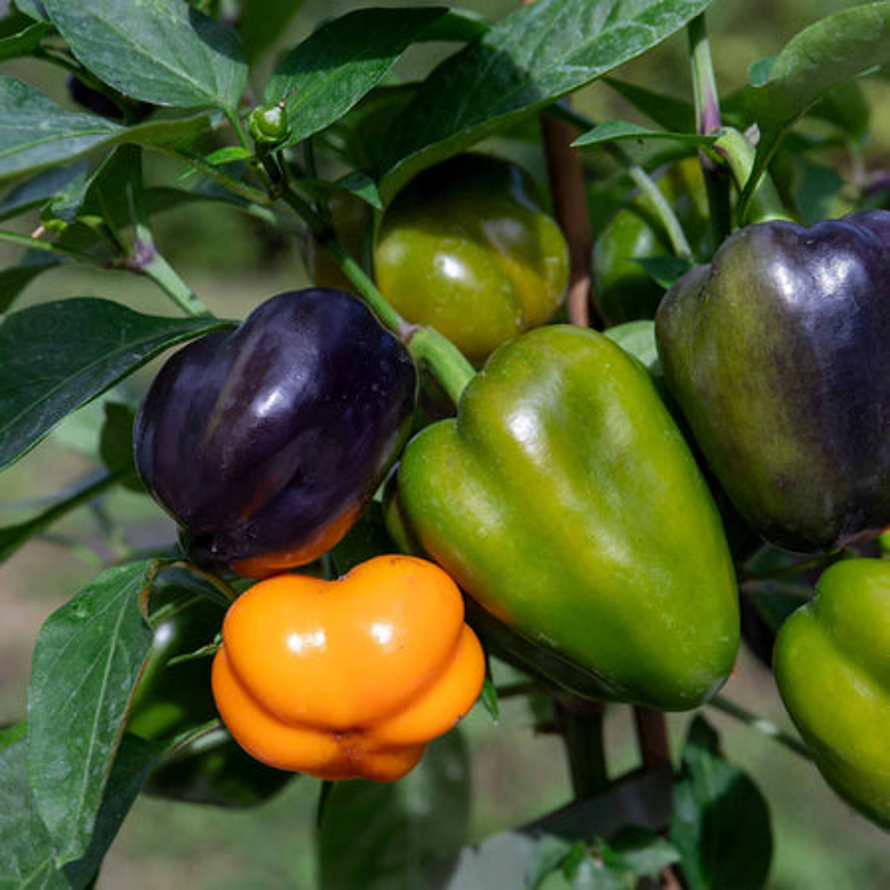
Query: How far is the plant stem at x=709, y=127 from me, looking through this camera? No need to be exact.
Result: 46 centimeters
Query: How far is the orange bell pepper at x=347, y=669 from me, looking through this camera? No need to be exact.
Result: 41 centimeters
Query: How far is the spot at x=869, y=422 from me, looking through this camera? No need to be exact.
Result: 40 centimeters
